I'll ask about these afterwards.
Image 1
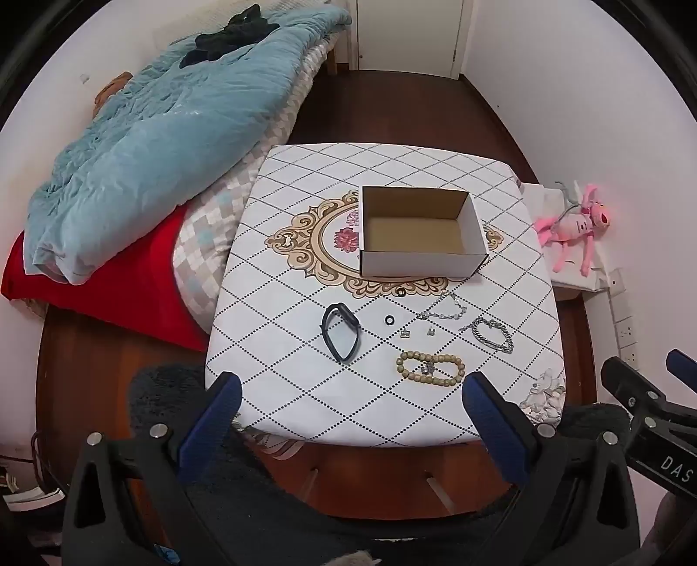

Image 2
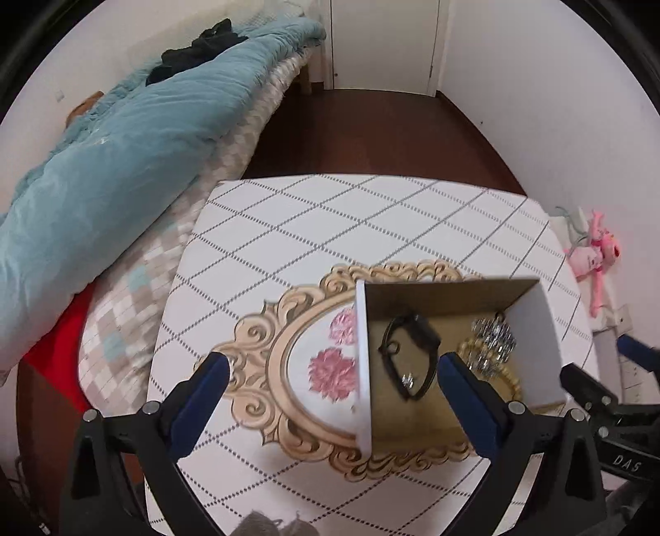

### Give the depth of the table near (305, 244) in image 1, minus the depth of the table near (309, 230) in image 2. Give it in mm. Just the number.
126

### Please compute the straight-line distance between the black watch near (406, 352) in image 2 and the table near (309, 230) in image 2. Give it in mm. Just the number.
174

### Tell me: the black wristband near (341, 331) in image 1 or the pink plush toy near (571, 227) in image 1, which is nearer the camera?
black wristband

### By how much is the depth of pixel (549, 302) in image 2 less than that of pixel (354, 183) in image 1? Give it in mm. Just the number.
309

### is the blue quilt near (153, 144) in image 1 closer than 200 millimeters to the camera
No.

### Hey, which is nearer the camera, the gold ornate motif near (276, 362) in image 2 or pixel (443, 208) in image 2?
gold ornate motif near (276, 362) in image 2

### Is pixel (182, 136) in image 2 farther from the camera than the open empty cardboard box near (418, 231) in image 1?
No.

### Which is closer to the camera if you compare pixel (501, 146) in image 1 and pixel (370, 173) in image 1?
pixel (370, 173) in image 1

